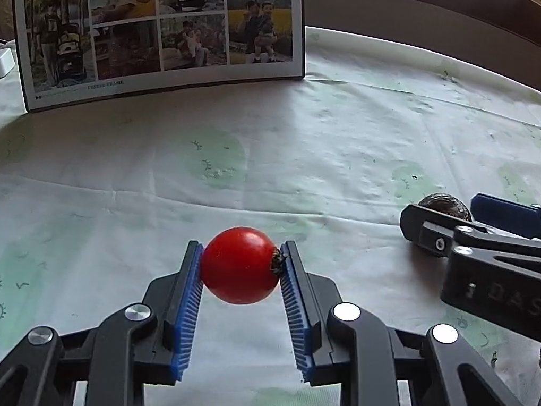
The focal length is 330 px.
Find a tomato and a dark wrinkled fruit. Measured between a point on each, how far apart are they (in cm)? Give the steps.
Tomato: at (241, 263), depth ~ 10.7 cm
Dark wrinkled fruit: at (444, 203), depth ~ 17.3 cm
Gap across the image ~ 12.7 cm
Depth gap = 17.3 - 10.7 = 6.6 cm
Distance = sqrt(gap across the image**2 + depth gap**2) = sqrt(12.7**2 + 6.6**2) = 14.3 cm
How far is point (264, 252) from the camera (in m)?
0.110
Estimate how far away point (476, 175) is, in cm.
23.2
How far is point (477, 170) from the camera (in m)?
0.237
